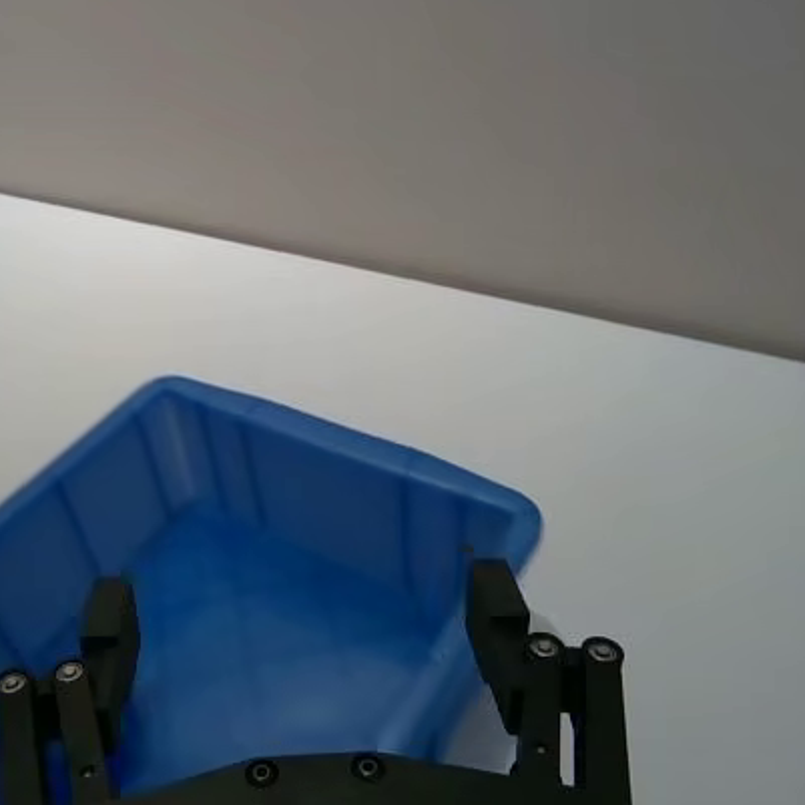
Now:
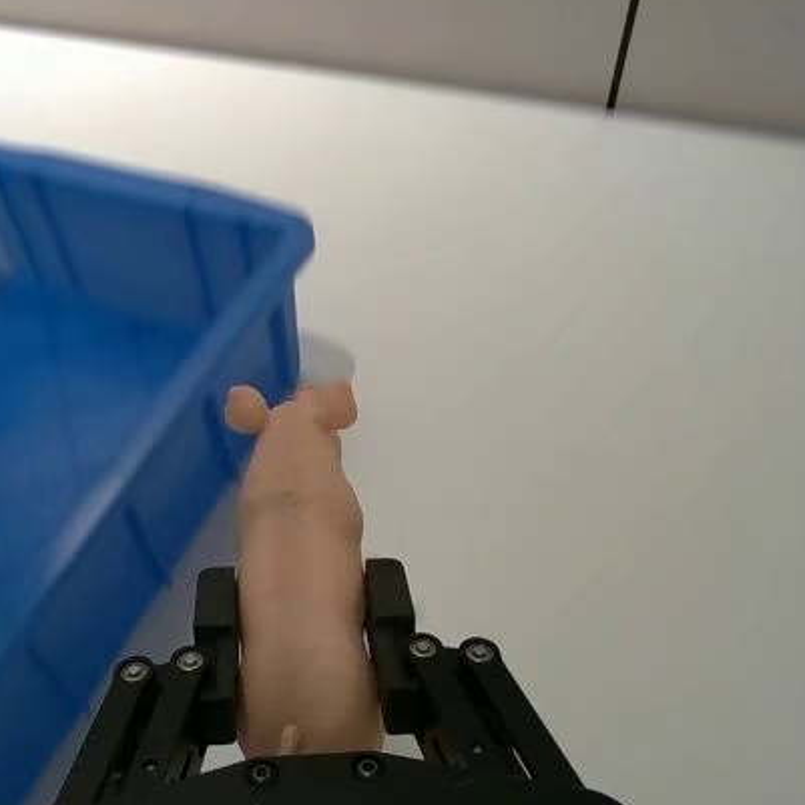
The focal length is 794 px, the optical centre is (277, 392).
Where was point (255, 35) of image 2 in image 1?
[434, 256]
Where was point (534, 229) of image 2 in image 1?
[749, 496]
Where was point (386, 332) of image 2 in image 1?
[593, 606]
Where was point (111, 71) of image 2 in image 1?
[289, 281]
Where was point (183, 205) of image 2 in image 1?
[399, 473]
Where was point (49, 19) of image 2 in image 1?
[229, 225]
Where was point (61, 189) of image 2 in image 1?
[268, 437]
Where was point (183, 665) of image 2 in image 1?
on the gripper
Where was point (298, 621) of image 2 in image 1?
out of view
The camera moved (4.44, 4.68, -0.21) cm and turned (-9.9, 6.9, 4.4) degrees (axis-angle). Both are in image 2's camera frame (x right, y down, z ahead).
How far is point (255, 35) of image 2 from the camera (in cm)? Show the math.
Match in image 1: (434, 256)
Lens distortion: small
With the camera's turn undone = (434, 256) rotated by (9.9, -6.9, -4.4) degrees = (325, 104)
Disparity in x = 325 − 255 = 70 px
Pixels from centre = 325 − 277 = 48 px
Depth = (focal length × move right − pixels from centre × move ahead) ÷ disparity = (794 × 4.44 − 48 × (-0.21)) ÷ 70 = (3525.36 − (-10.08)) ÷ 70 = 3535.44 ÷ 70 = 50.5 cm
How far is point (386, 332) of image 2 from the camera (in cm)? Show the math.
Match in image 1: (593, 606)
Lens distortion: small
With the camera's turn undone = (593, 606) rotated by (9.9, -6.9, -4.4) degrees = (489, 439)
Disparity in y = 439 − 332 = 107 px
Pixels from centre = 439 − 392 = 47 px
Depth = (focal length × move down − pixels from centre × move ahead) ÷ disparity = (794 × 4.68 − 47 × (-0.21)) ÷ 107 = (3715.92 − (-9.87)) ÷ 107 = 3725.79 ÷ 107 = 34.8 cm
